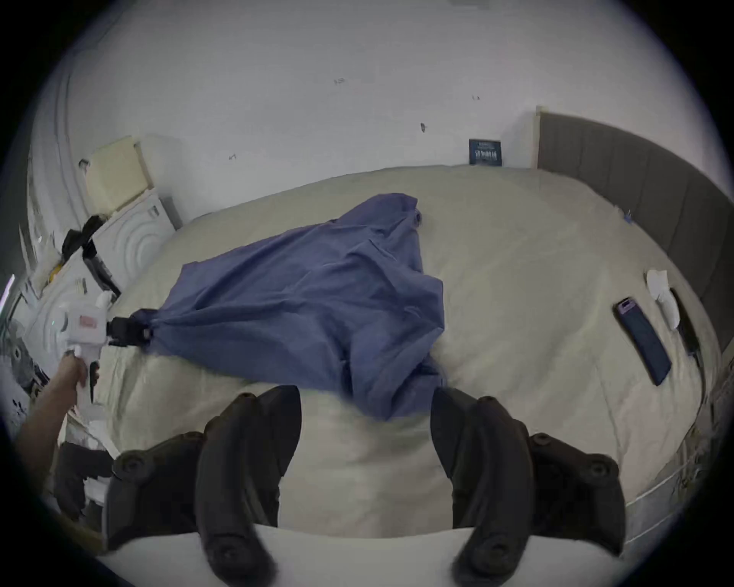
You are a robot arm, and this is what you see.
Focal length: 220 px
**Question:** What's the distance from my viewpoint to the surface at (x=396, y=459) in cm? Round it.
**Answer:** about 15cm

**Question:** How far away does the surface at (x=250, y=222) sit from the point where this was shot in cm? Round it.
**Answer:** about 63cm

**Question:** Please verify whether the lens is less than 70cm from the surface at (x=238, y=197). (yes/no)
**Answer:** no

**Question:** Camera-wise, the surface at (x=447, y=161) or the surface at (x=367, y=443), which is closer?
**Answer:** the surface at (x=367, y=443)

